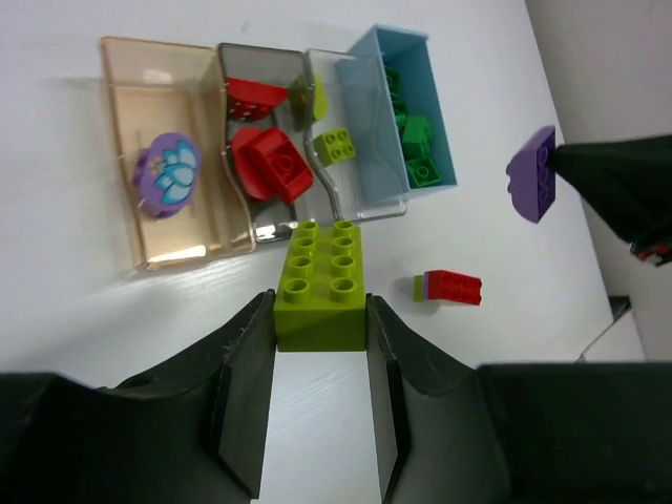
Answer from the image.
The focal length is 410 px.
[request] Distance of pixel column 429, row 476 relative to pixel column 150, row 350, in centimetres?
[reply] About 31.4 centimeters.
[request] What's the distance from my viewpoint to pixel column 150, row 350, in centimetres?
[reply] About 32.3 centimeters.
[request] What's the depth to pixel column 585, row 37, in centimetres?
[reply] About 67.7 centimeters.
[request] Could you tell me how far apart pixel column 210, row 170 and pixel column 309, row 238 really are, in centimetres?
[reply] About 22.0 centimeters.
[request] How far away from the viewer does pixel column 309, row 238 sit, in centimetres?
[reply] About 17.6 centimeters.
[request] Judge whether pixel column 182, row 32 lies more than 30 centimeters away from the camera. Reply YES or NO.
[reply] YES.
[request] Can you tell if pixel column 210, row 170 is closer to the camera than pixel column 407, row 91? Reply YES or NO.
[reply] YES.
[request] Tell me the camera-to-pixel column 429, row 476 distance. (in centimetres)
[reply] About 5.9 centimeters.
